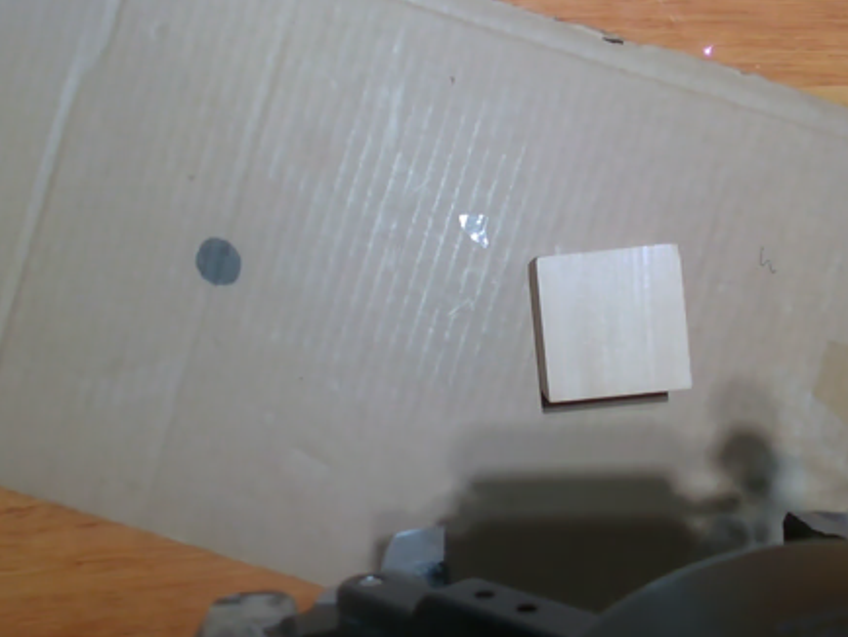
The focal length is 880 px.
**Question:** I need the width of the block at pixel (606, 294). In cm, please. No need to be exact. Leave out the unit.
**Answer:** 6

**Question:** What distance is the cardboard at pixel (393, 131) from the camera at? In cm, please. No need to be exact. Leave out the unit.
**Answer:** 42

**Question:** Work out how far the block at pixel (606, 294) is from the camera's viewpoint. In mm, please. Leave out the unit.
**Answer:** 360

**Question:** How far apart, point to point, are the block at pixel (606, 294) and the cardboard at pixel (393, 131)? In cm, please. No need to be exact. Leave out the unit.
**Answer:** 13

